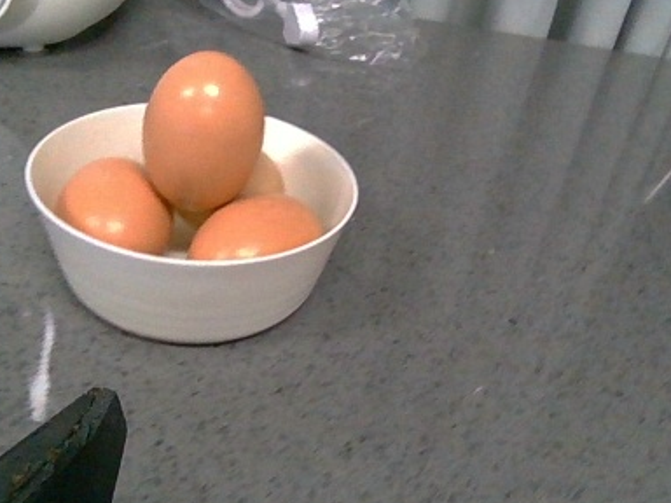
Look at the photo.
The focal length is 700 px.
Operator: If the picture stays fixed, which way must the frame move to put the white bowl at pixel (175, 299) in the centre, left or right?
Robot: left
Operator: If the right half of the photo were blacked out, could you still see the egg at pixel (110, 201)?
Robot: yes
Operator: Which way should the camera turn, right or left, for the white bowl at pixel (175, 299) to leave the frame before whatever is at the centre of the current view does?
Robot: right
